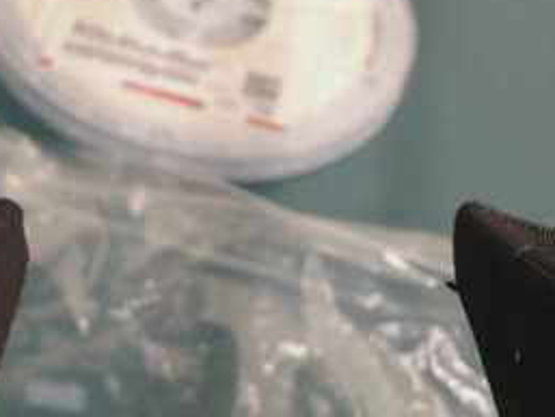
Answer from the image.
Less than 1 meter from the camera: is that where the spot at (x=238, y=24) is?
yes

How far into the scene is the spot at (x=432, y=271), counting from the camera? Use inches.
~19.2 inches

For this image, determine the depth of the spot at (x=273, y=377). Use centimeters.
~44.6 centimeters

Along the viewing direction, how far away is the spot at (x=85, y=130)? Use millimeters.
~498 millimeters

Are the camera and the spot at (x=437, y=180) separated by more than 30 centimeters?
yes

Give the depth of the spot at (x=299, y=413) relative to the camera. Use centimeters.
~43.9 centimeters

